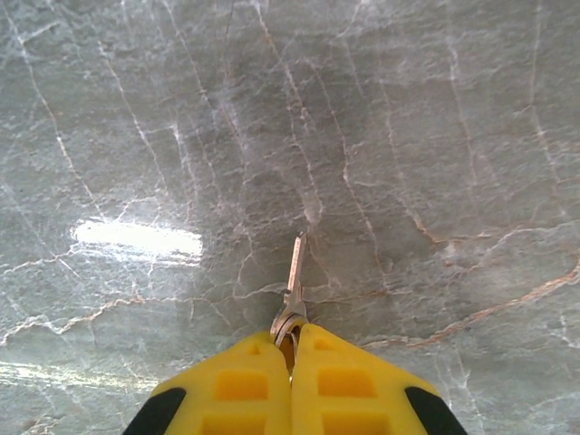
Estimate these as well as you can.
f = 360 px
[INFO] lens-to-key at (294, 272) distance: 89 mm
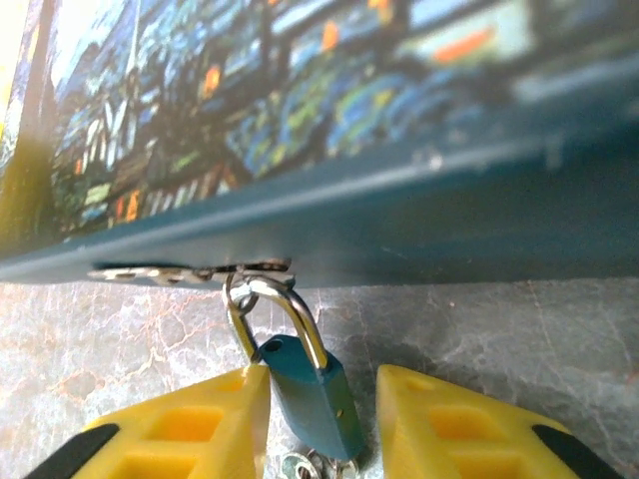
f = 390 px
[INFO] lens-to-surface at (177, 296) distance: 178 mm
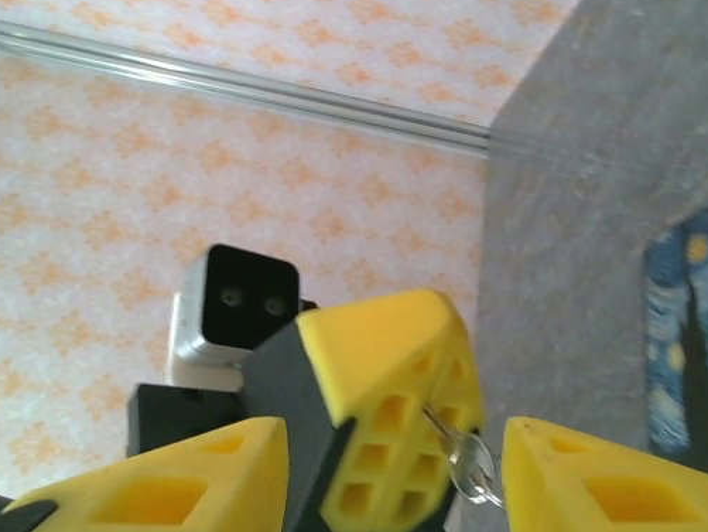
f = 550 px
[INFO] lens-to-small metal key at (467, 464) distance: 147 mm
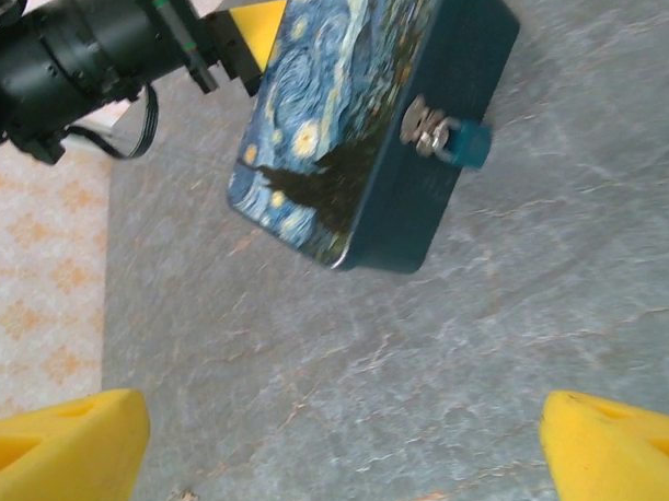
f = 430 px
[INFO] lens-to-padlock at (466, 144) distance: 233 mm
